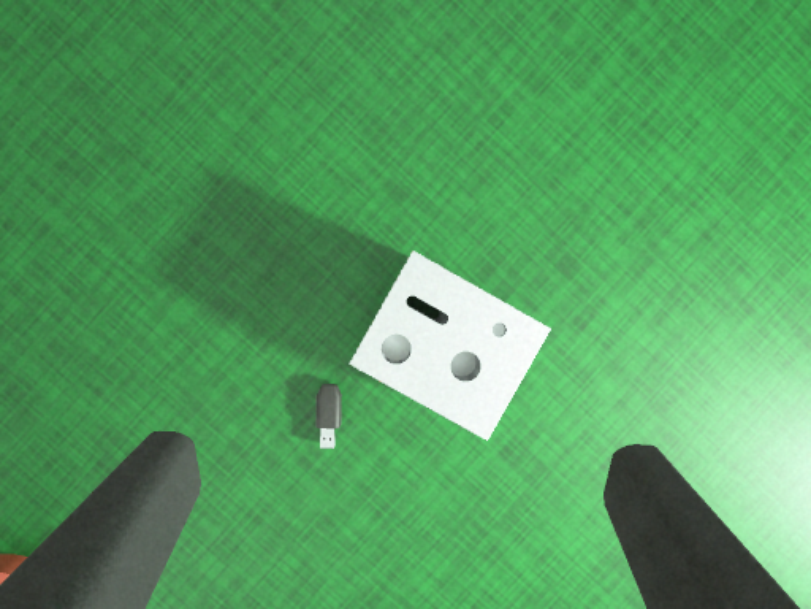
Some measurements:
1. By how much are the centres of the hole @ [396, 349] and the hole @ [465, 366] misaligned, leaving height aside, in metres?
0.035
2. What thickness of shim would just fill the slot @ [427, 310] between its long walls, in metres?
0.006
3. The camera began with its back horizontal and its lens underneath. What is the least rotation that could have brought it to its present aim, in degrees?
2
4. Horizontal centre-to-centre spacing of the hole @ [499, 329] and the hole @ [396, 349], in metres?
0.052
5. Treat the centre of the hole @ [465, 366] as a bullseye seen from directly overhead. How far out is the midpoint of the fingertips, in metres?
0.035
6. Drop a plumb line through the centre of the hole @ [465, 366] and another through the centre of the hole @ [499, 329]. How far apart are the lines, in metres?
0.025
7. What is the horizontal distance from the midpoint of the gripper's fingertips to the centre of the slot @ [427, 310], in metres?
0.024
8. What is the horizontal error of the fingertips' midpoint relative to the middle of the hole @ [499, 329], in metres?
0.051
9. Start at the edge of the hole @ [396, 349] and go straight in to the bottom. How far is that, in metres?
0.012
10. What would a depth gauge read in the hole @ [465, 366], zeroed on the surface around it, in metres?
0.014
